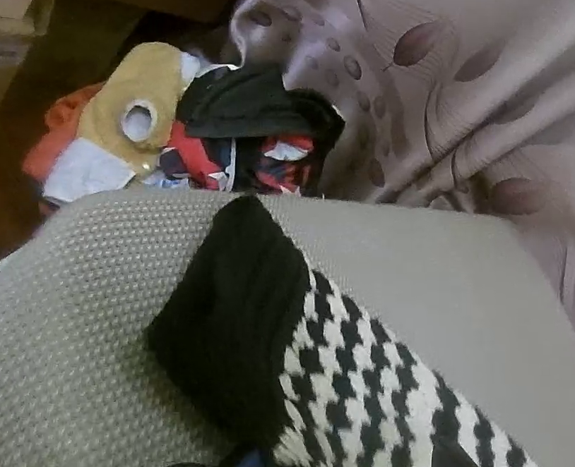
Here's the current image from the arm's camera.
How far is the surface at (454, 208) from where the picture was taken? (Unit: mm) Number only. 633
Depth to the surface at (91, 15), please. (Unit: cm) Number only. 71.8
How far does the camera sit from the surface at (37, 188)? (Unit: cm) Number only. 72.6
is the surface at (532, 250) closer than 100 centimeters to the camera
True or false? True.
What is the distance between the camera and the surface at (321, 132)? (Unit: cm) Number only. 75.1
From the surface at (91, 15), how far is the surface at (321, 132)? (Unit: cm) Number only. 39.9
